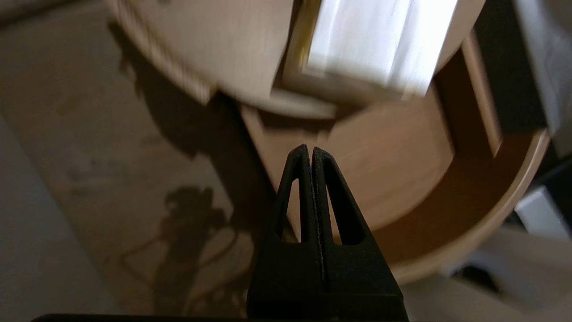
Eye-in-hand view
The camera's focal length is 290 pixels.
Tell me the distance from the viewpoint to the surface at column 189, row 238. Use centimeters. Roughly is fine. About 83 centimeters
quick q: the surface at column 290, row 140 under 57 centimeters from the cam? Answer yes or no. Yes
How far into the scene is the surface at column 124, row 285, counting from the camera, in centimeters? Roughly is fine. About 81 centimeters
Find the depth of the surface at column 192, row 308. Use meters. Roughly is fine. About 0.86 meters
